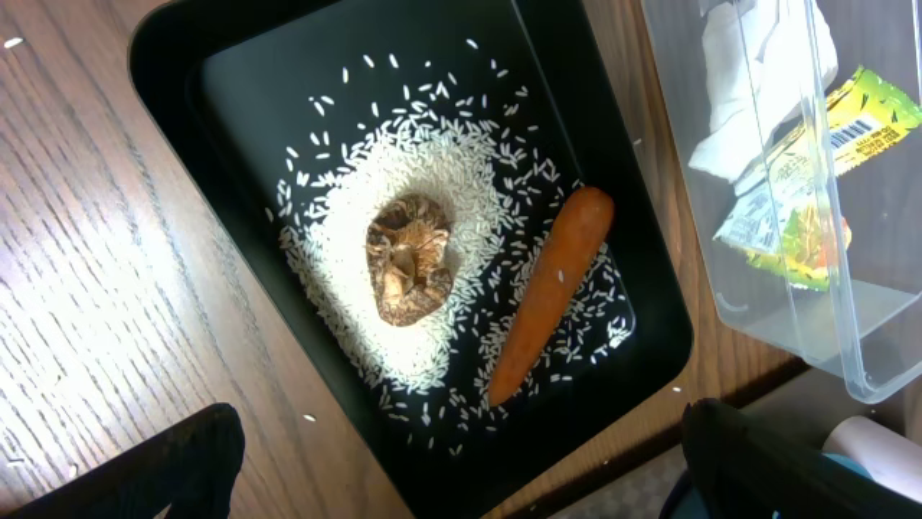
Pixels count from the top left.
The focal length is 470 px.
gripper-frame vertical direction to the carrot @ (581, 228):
Down
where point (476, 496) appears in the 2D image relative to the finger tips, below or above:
Below
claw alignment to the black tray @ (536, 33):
Right by 3.9 cm / up by 7.1 cm
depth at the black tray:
24.6 cm
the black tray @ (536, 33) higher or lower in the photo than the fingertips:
Higher
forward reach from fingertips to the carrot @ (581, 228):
16.3 cm
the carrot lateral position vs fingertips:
Right by 6.3 cm
